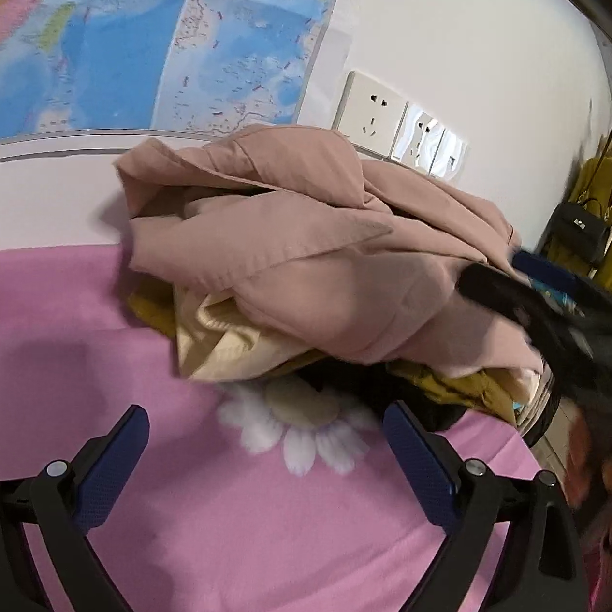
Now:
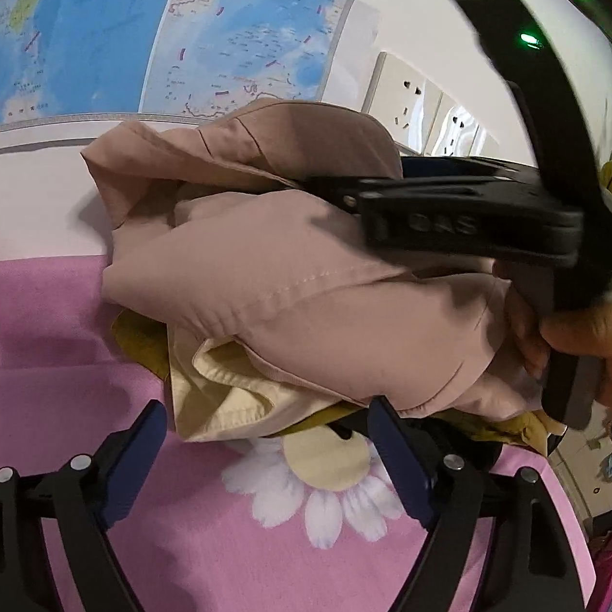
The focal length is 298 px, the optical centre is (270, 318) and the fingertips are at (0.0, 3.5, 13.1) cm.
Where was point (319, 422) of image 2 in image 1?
[293, 367]
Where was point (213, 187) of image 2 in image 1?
[215, 189]
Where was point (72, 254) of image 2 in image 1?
[95, 242]
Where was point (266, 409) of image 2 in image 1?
[250, 346]
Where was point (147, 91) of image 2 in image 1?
[158, 111]
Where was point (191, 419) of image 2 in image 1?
[192, 360]
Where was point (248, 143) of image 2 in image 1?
[244, 160]
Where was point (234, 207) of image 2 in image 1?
[232, 204]
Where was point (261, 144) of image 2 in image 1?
[254, 161]
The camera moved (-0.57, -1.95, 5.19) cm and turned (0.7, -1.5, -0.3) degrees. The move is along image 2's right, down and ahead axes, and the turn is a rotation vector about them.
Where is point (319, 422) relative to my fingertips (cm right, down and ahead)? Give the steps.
Match in image 1: (293, 367)
Lens distortion: too large to triangulate
Estimated depth ≈ 14.7 cm
Right of the camera ≈ 2.6 cm
Down from the camera ≈ 5.4 cm
From the fingertips = (right, down, depth) - fingertips = (2.6, 5.4, 14.7) - (0.0, 3.5, 13.1) = (2.6, 1.9, 1.6) cm
Would the fingertips close on that exact spot? no
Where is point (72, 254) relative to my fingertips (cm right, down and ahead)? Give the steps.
Match in image 1: (95, 242)
Lens distortion: too large to triangulate
Estimated depth ≈ 17.5 cm
Right of the camera ≈ -14.1 cm
Down from the camera ≈ -4.6 cm
From the fingertips = (right, down, depth) - fingertips = (-14.1, -4.6, 17.5) - (0.0, 3.5, 13.1) = (-14.1, -8.1, 4.4) cm
Would the fingertips close on that exact spot? no
